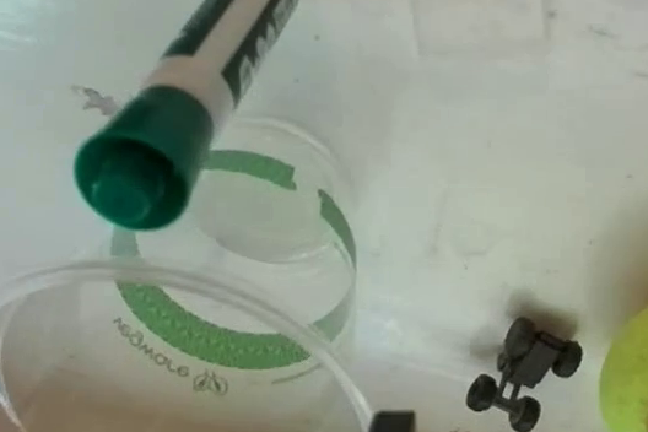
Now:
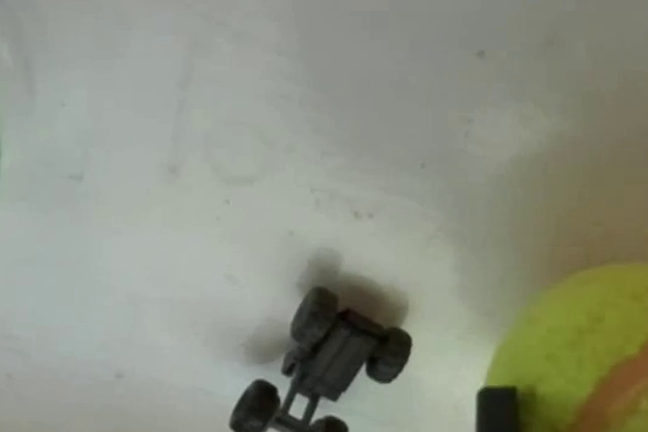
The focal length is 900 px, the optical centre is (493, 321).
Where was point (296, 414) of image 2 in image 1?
[506, 395]
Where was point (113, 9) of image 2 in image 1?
[404, 163]
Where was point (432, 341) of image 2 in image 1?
[594, 347]
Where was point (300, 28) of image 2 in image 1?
[514, 168]
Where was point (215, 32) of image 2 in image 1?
[463, 173]
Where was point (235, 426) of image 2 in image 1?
[470, 405]
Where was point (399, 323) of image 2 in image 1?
[572, 337]
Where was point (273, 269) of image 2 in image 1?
[492, 305]
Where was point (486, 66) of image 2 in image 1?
[631, 184]
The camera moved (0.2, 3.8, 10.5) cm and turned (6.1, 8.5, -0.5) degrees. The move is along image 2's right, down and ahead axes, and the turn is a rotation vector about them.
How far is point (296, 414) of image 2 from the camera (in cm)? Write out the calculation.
Match in image 1: (506, 395)
Lens distortion: small
Without the rotation = (506, 395) rotated by (-6.1, -8.5, 0.5) degrees = (370, 494)
Parallax in y = 494 − 414 = 80 px
Pixels from centre = 494 − 321 = 173 px
Depth = (focal length × move down − pixels from centre × move ahead) / parallax = (900 × 3.8 − 173 × 10.5) / 80 = (3420 − 1816.5) / 80 = 1603.5 / 80 = 20.0 cm
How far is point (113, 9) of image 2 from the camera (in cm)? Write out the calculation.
Match in image 1: (404, 163)
Lens distortion: small
Without the rotation = (404, 163) rotated by (-6.1, -8.5, 0.5) degrees = (269, 256)
Parallax in y = 256 − 9 = 247 px
Pixels from centre = 256 − 321 = -65 px
Depth = (focal length × move down − pixels from centre × move ahead) / parallax = (900 × 3.8 − (-65) × 10.5) / 247 = (3420 − (-682.5)) / 247 = 4102.5 / 247 = 16.6 cm
